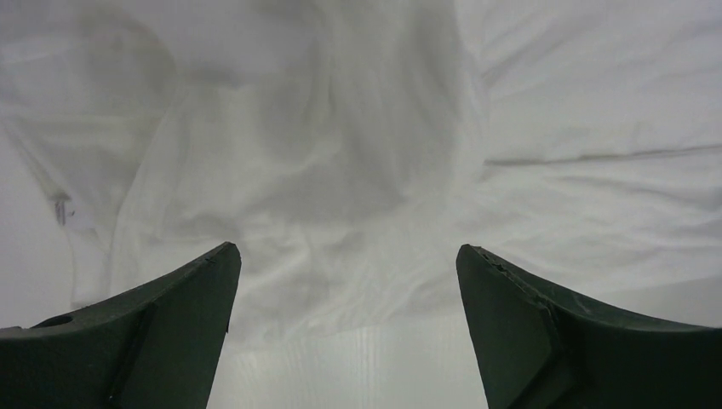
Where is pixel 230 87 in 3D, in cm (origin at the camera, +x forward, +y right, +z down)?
(17.4, -6.2, -5.6)

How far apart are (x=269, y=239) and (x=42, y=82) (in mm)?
128

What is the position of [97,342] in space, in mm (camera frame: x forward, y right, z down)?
(64, -47, 24)

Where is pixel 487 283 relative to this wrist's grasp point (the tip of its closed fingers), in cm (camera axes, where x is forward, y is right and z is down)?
(-3.4, 4.3, 0.6)

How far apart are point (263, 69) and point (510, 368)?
0.156 meters

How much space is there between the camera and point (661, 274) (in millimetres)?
275

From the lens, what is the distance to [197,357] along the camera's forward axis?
0.106 m

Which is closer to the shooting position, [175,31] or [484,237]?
[175,31]

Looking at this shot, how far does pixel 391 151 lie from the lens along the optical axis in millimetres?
199

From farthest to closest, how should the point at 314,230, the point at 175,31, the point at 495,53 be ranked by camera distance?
1. the point at 314,230
2. the point at 495,53
3. the point at 175,31

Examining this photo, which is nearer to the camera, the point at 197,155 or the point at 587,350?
the point at 587,350

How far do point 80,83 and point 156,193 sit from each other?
0.060 metres

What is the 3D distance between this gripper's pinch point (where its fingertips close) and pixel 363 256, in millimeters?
82

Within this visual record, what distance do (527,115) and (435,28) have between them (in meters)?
0.070

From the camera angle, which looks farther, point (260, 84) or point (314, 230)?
point (314, 230)

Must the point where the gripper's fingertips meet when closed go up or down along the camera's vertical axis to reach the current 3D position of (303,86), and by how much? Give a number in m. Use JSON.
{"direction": "up", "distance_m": 0.076}

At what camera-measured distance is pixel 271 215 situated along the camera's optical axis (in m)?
0.208

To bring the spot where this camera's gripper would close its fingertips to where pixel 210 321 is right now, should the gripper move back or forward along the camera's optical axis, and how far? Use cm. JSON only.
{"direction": "back", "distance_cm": 3.5}

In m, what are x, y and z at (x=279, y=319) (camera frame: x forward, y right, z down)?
(0.248, -0.055, 0.077)

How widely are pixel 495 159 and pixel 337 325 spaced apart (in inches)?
5.98

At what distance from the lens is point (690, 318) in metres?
0.305

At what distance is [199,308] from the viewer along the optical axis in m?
0.107

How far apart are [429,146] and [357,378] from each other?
7.61 inches

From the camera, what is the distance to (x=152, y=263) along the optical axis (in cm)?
21.4

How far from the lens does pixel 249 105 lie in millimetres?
178

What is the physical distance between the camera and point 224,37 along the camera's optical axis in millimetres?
164

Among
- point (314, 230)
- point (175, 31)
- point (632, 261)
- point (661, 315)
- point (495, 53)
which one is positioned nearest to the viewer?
point (175, 31)
